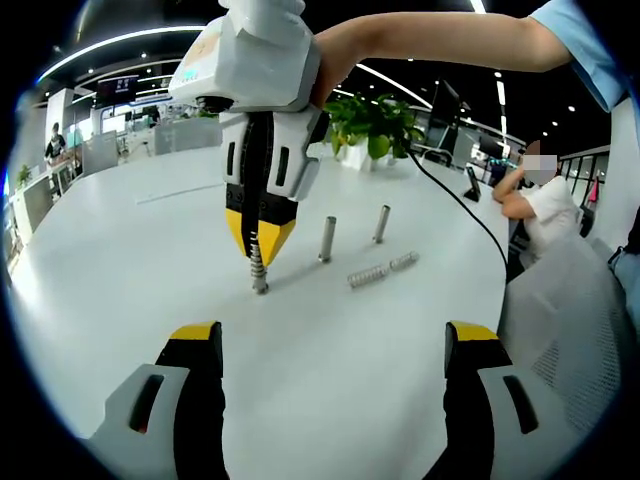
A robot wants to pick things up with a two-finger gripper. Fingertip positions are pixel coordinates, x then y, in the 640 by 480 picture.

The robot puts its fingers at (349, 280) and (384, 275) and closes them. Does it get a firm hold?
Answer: No

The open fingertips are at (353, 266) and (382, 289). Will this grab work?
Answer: Yes

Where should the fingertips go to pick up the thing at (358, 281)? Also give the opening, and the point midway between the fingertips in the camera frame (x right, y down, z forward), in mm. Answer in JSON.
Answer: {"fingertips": [[360, 268], [378, 286]], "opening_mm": 34, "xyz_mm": [47, 51, 242]}

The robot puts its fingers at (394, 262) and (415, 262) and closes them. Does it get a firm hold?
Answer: No

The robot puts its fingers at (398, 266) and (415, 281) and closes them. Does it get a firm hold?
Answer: No

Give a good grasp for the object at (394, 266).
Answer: [[396, 255], [413, 269]]

